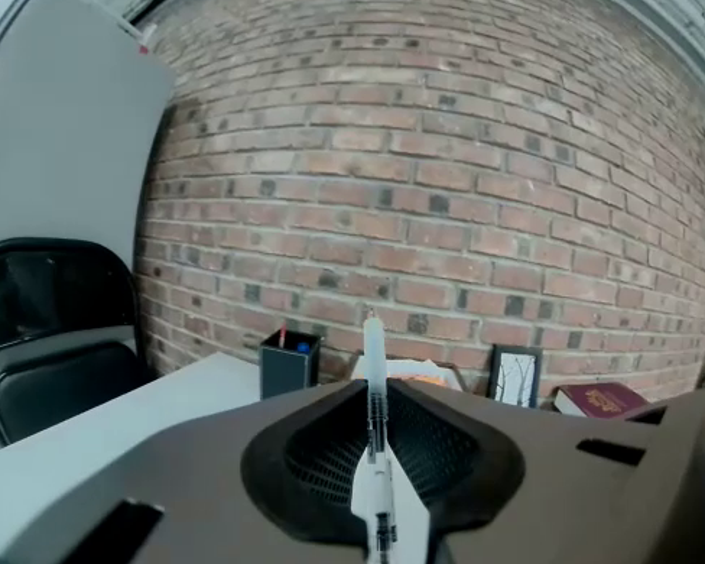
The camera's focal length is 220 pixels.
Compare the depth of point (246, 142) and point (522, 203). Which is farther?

Point (246, 142) lies farther out.

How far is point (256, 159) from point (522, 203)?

About 58.9 cm, straight-line.

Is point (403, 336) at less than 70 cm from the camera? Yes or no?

yes

